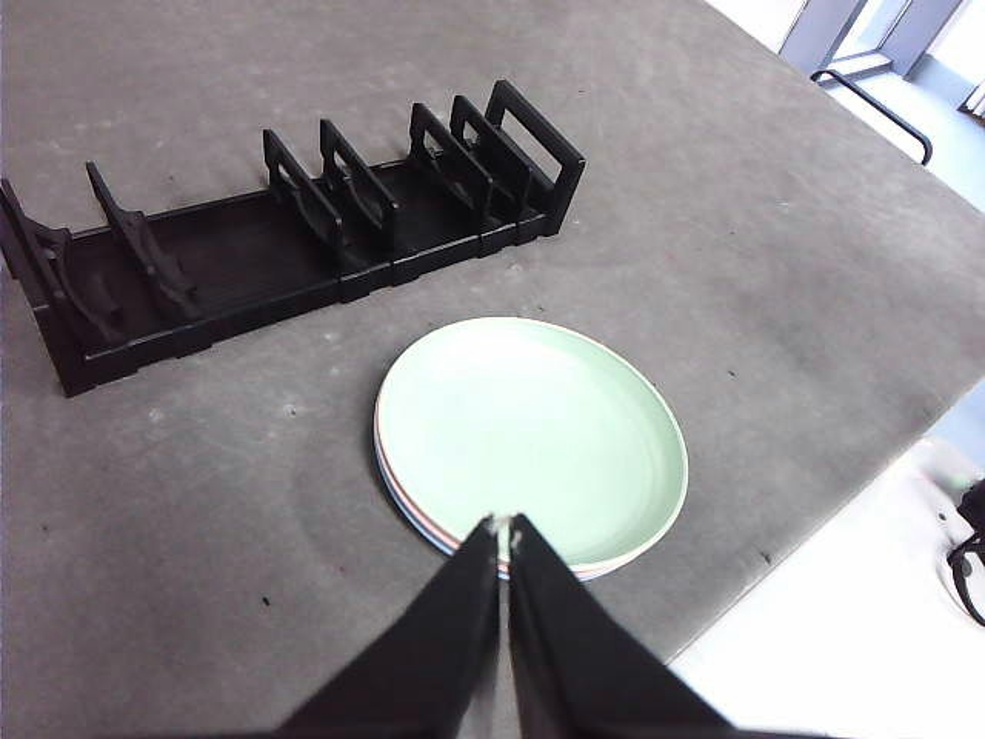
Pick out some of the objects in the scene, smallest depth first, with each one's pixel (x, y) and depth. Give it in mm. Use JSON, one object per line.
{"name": "black dish rack", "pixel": [130, 293], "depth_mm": 468}
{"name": "light green plate", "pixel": [499, 416], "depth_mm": 487}

